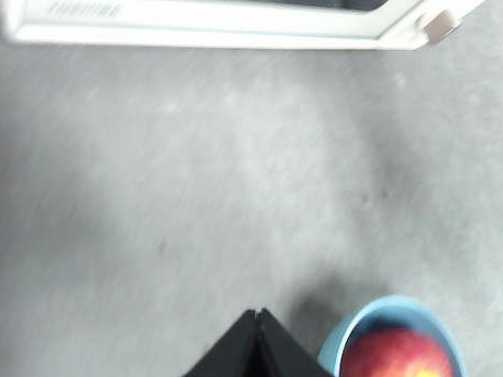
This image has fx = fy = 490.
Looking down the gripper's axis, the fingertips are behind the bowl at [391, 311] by 21 centimeters.
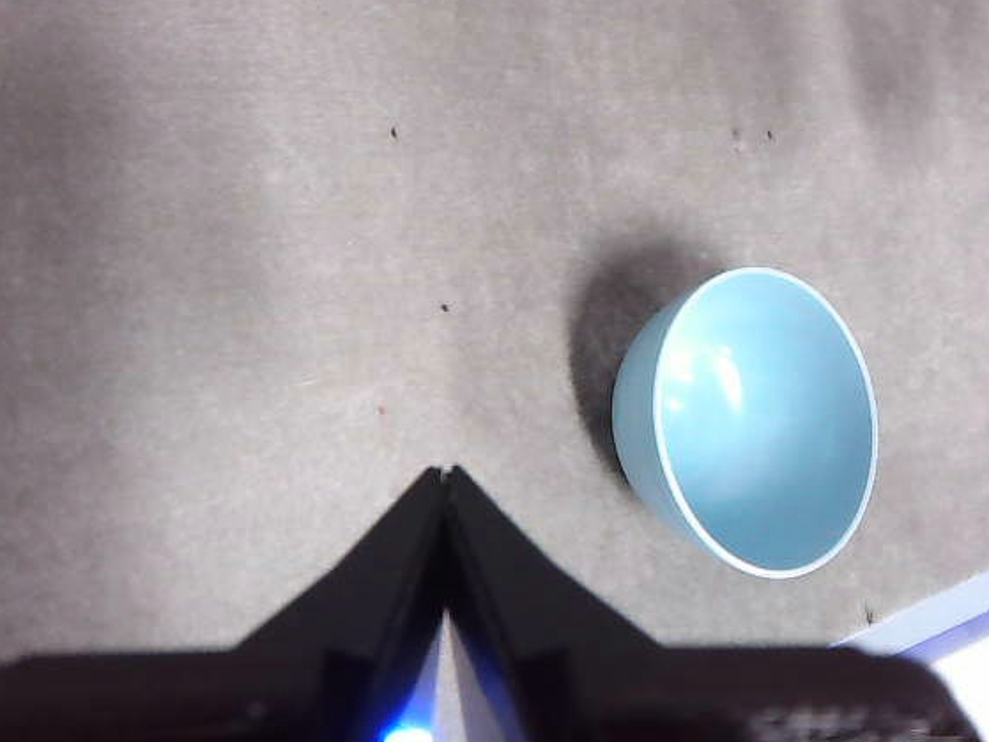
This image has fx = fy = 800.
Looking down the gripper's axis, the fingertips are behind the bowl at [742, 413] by 24 centimeters.
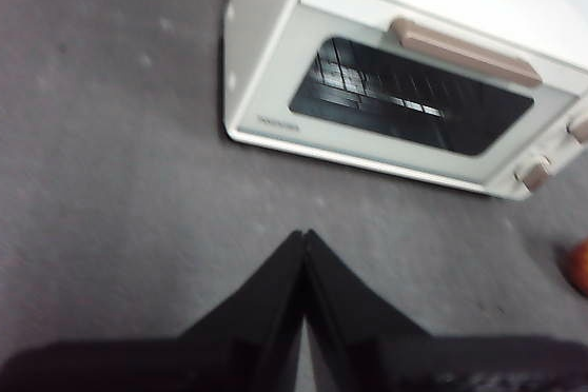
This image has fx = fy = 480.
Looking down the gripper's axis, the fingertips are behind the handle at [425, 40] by 25 centimeters.
